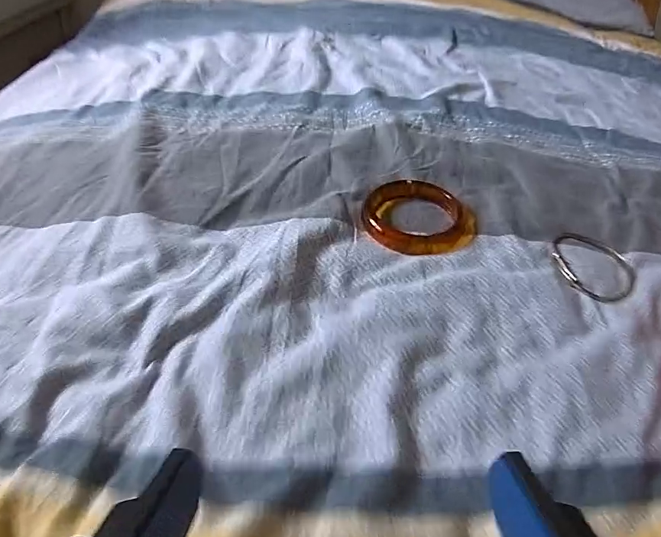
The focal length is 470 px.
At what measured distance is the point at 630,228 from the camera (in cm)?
34.4

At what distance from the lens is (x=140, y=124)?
458mm

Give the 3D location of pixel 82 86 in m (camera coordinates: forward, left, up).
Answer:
(0.619, 0.379, 0.292)

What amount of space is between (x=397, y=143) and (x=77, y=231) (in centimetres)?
28.3

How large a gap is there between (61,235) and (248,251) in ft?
0.522

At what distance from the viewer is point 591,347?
24.7 centimetres

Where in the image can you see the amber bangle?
(418, 215)

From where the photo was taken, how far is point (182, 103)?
0.512 metres

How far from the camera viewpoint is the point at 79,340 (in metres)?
0.249

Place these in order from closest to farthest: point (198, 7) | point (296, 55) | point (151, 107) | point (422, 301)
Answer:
point (422, 301)
point (151, 107)
point (296, 55)
point (198, 7)

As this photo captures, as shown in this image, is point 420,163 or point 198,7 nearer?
point 420,163

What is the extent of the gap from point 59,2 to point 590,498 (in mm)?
2149

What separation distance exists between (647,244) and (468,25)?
74.2 cm

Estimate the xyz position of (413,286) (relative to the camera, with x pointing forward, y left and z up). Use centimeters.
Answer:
(28.4, -5.1, -1.0)

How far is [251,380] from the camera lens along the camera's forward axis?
0.756 feet

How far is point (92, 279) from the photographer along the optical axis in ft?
0.944

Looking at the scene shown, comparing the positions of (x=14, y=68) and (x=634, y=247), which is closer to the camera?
(x=634, y=247)

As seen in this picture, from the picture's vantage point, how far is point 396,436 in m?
0.208
